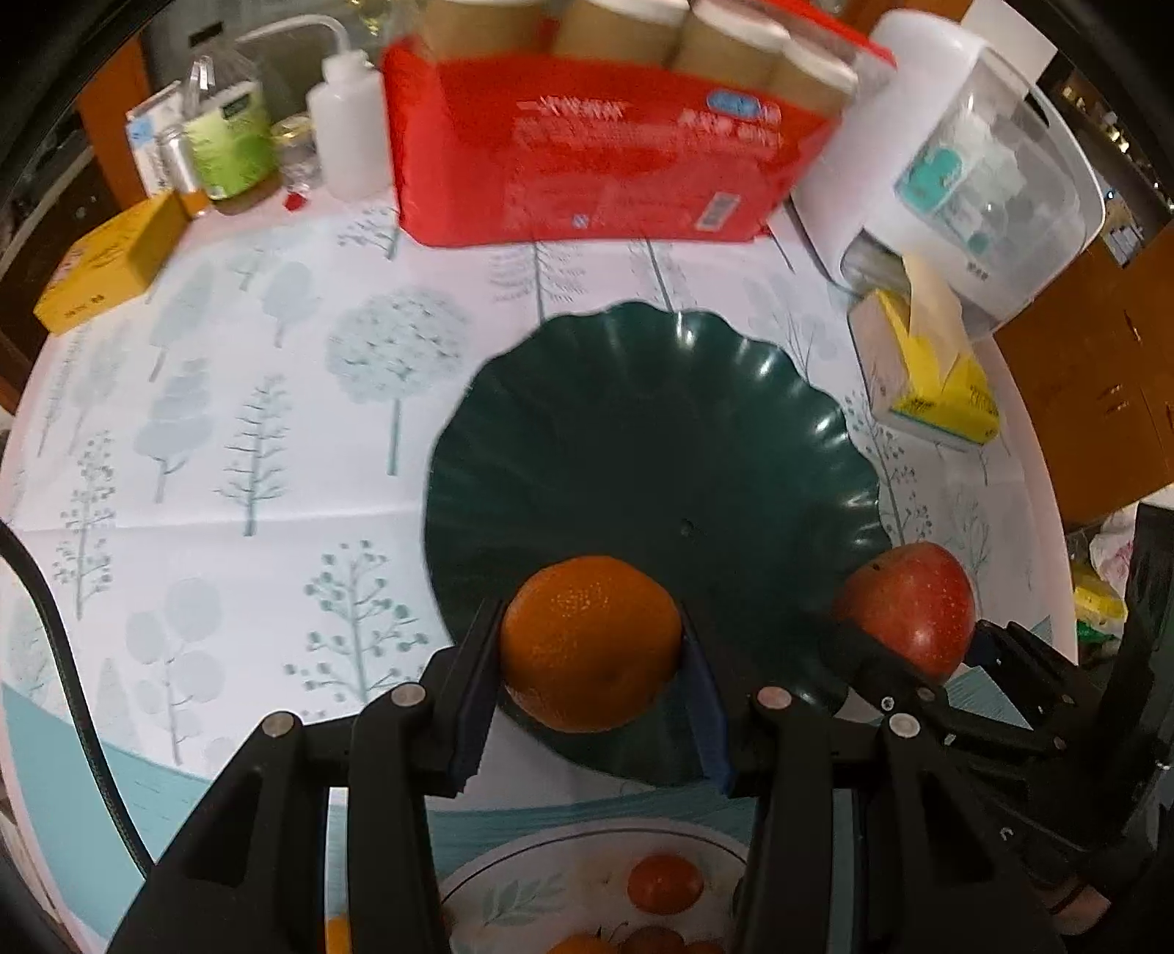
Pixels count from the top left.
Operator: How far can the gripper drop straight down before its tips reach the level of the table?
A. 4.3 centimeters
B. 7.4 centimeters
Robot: B
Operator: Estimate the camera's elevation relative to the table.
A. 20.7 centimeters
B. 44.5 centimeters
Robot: A
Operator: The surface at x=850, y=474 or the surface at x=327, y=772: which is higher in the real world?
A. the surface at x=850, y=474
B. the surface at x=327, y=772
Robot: B
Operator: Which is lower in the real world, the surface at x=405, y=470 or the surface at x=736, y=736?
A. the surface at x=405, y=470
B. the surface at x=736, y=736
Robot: A
